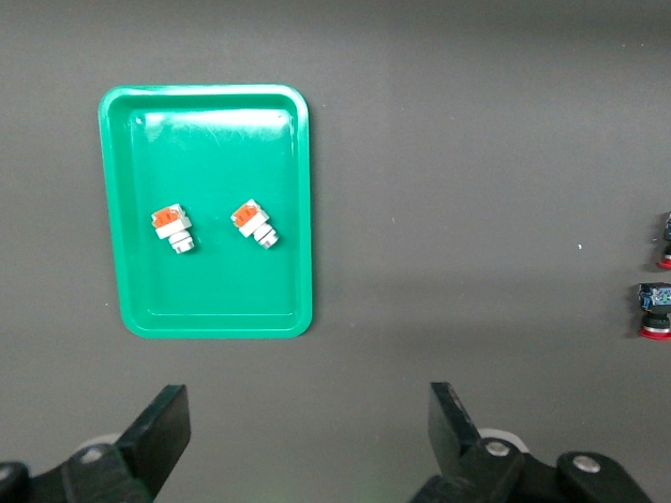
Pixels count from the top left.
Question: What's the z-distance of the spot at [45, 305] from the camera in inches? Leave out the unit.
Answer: 23.5

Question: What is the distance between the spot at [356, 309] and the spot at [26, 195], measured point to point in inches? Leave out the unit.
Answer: 19.0

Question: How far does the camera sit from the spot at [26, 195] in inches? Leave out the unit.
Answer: 22.3

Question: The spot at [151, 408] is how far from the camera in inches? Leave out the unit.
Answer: 5.2

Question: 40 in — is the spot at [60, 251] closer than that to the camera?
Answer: Yes.

